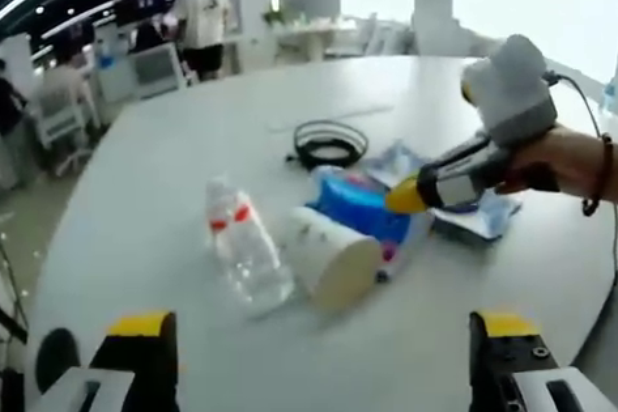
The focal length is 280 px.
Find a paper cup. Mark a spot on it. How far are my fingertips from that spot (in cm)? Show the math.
Where the fingertips would meet: pixel (314, 305), depth ≈ 12.4 cm
Paper cup: pixel (333, 260), depth ≈ 19.7 cm
Ahead = object depth - fingertip depth = 19.7 - 12.4 = 7.3 cm
Right of the fingertips ≈ 1.2 cm
Down from the fingertips ≈ -0.6 cm
Total distance = √(ahead² + right² + down²) = √(7.3² + 1.2² + (-0.6)²) = 7.4 cm
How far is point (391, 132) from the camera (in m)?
0.498
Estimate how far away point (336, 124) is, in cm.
52.5
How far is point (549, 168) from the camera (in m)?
0.168
